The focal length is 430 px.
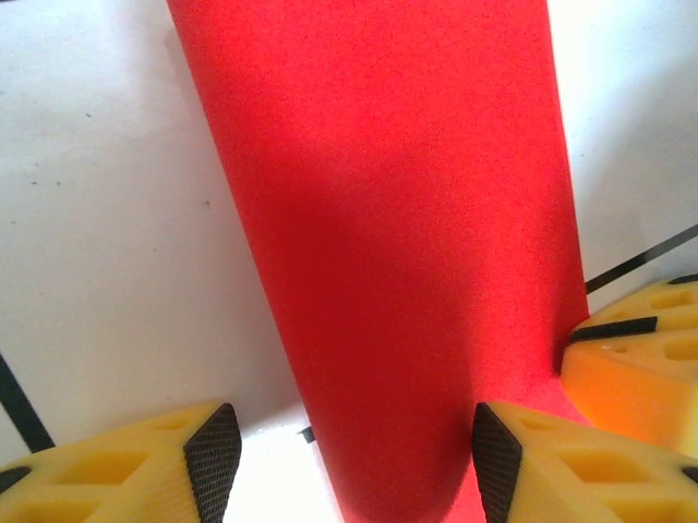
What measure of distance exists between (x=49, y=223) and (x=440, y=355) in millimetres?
87

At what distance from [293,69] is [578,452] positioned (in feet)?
0.27

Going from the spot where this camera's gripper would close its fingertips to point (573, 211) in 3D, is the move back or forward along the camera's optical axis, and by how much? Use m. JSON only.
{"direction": "forward", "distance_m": 0.024}

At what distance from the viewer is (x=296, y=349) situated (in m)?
0.09

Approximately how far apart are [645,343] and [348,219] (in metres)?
0.08

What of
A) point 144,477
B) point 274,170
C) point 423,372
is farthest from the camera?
point 423,372

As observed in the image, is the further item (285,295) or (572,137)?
(572,137)

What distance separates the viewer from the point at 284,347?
95 millimetres

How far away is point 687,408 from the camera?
0.288 feet

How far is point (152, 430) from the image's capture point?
0.07 meters

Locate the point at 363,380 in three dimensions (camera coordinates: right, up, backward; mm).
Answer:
(4, -27, -99)

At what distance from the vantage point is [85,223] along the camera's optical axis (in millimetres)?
78

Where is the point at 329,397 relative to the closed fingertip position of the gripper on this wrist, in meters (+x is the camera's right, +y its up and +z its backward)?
(-0.005, 0.004, -0.004)

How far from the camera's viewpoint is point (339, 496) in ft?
0.34

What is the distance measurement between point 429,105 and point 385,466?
8.6 centimetres

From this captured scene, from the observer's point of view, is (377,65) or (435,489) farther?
(435,489)

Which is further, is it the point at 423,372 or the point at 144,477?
the point at 423,372

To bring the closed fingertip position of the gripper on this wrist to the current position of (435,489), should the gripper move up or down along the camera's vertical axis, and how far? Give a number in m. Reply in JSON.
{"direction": "down", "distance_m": 0.025}

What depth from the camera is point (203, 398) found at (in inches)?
3.59

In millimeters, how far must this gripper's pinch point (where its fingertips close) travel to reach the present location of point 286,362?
20

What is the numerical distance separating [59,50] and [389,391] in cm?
9.4

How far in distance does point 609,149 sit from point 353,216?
8.2 cm

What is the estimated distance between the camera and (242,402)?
94mm

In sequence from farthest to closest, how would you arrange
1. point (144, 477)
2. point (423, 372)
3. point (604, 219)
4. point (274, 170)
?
point (604, 219)
point (423, 372)
point (274, 170)
point (144, 477)

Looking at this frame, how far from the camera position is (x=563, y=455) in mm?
68

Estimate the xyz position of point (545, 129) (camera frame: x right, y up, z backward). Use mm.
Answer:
(51, 34, -109)

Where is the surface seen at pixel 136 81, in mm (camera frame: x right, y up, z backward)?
(-38, 33, -78)
